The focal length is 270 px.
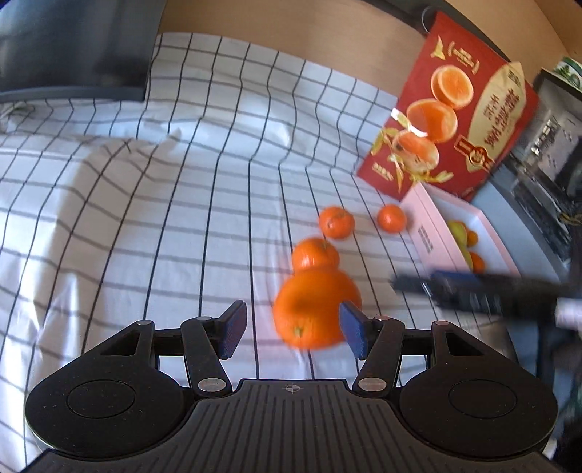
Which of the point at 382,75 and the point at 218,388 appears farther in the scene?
the point at 382,75

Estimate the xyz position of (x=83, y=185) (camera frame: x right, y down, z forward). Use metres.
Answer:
(-0.212, -0.056, 0.216)

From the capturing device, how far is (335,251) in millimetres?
274

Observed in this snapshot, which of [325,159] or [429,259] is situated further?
[325,159]

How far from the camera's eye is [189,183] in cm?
32.1

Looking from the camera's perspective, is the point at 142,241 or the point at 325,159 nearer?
the point at 142,241

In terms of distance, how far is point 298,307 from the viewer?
0.627 ft

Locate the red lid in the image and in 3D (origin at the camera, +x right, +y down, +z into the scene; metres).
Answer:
(451, 109), at (0.259, -0.212, 0.349)

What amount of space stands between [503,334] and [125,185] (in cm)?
59.0

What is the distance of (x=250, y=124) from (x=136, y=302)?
292 millimetres

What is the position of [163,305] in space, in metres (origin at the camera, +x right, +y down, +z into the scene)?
(-0.108, 0.055, 0.209)

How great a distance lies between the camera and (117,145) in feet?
0.908

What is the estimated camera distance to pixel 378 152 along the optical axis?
1.460ft

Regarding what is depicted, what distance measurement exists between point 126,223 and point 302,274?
188 millimetres

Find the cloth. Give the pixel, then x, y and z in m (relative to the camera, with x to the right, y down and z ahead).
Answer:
(146, 218), at (-0.154, -0.023, 0.262)

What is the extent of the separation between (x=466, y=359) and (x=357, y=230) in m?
0.317

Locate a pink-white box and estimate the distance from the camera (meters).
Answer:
[429,233], 0.371 meters

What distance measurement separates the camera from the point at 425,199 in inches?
15.45

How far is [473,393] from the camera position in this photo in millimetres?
48

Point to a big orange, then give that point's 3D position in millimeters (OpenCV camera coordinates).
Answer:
(313, 309), at (16, 49, 190)

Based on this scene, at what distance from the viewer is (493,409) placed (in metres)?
0.040

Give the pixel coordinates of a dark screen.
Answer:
(73, 51)
